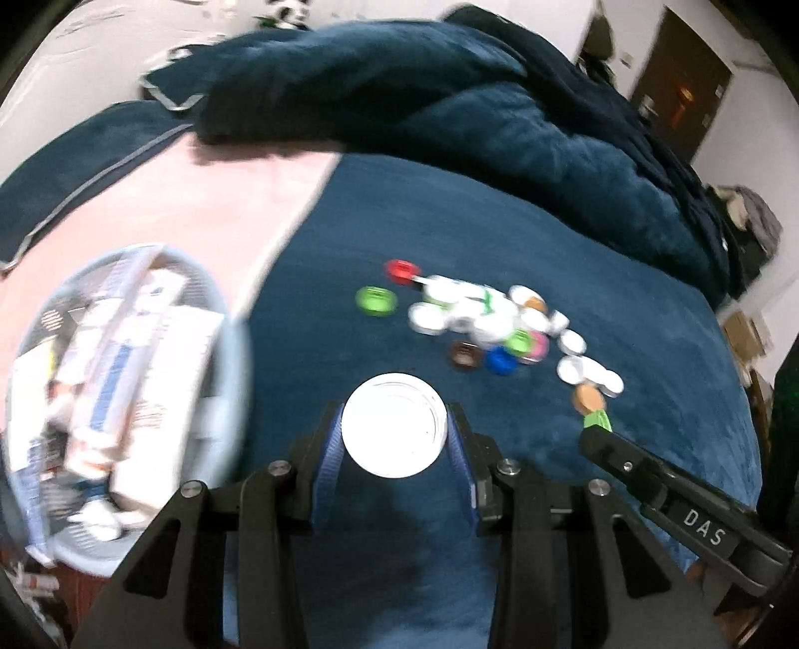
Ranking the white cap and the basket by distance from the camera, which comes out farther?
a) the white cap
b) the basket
b

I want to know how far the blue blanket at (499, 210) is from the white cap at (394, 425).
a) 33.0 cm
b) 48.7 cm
b

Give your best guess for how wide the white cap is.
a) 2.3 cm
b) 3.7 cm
b

